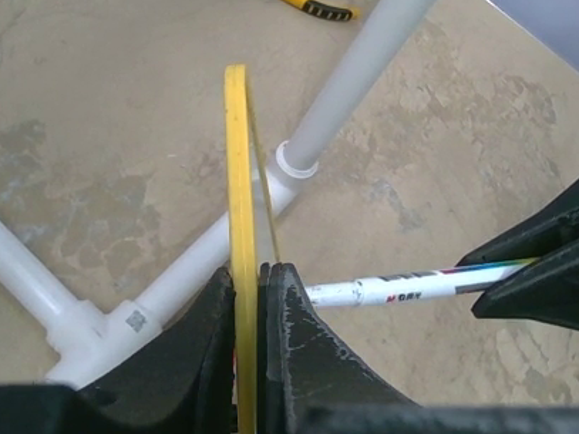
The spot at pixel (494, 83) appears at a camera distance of 66 centimeters.
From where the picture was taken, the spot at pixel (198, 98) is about 50 centimeters away.
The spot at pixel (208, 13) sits 55 centimeters from the camera.
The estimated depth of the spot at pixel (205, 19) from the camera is 54 centimeters.
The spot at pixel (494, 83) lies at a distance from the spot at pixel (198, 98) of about 34 centimeters.
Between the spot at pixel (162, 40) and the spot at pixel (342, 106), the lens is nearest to the spot at pixel (342, 106).
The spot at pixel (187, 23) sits 53 centimeters from the camera.
